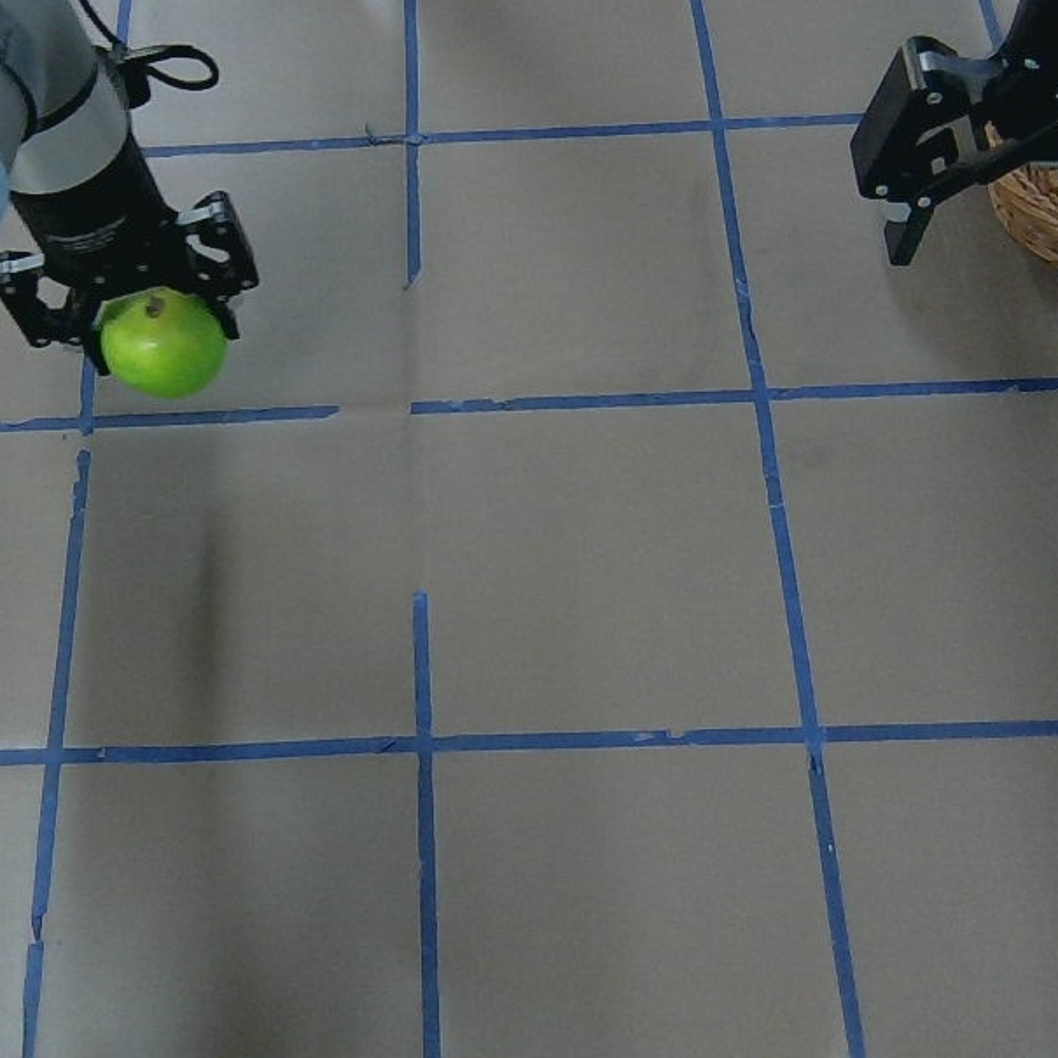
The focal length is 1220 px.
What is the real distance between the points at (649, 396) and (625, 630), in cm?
17.4
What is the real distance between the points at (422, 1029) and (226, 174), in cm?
63.4
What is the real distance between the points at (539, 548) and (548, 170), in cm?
31.1
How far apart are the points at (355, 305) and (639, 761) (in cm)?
38.6
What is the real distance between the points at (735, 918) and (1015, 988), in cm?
16.2
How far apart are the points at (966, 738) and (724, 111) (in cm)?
50.5
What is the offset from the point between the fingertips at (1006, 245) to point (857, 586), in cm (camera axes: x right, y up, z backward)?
4.7, -18.3, -28.9
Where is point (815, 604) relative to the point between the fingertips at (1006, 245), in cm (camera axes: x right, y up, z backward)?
1.8, -19.4, -28.6
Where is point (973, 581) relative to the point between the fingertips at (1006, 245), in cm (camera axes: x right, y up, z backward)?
12.2, -17.9, -28.6
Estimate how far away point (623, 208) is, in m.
0.94
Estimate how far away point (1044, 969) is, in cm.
71.5
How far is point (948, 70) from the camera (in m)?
0.44
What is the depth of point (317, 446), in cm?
87.4
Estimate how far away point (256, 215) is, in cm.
96.0
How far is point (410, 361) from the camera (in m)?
0.90
